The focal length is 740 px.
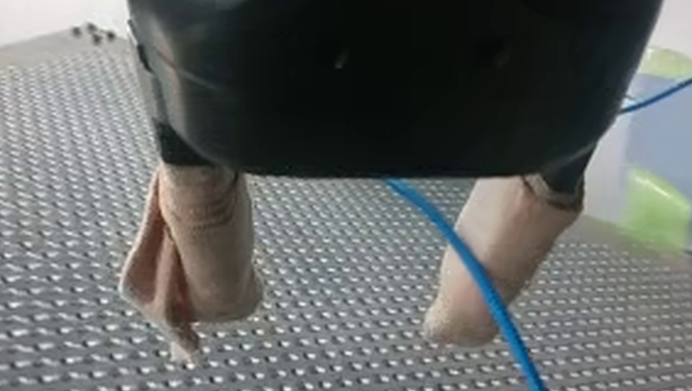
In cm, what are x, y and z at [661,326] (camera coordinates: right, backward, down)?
(27.3, -65.4, 11.4)

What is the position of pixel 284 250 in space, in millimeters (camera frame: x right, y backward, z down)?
(-51, -611, 46)

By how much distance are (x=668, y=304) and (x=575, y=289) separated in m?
0.094

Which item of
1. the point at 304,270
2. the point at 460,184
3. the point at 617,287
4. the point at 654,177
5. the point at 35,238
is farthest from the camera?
the point at 654,177

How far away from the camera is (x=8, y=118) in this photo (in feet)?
2.260

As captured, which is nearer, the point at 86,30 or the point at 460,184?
the point at 460,184

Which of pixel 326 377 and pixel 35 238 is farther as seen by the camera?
pixel 35 238

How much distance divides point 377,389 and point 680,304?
1.184ft

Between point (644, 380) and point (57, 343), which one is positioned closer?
point (57, 343)

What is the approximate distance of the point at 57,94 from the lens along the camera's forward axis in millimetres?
762

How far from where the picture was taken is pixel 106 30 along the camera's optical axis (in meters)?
0.968

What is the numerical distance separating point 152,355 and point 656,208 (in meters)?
0.607

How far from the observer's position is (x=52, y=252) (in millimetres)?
528

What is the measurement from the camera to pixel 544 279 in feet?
2.211

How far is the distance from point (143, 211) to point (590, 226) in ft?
1.549

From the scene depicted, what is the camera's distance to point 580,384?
1.798ft

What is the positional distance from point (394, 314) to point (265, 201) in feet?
0.582

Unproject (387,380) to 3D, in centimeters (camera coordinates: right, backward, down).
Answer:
(2.8, -49.7, 12.5)

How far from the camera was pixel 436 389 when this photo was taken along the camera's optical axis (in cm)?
50.1

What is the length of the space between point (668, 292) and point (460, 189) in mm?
227

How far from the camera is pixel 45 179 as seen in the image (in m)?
0.614

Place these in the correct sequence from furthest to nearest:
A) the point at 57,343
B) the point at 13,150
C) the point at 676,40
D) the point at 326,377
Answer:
the point at 676,40 → the point at 13,150 → the point at 326,377 → the point at 57,343

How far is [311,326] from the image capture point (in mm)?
530
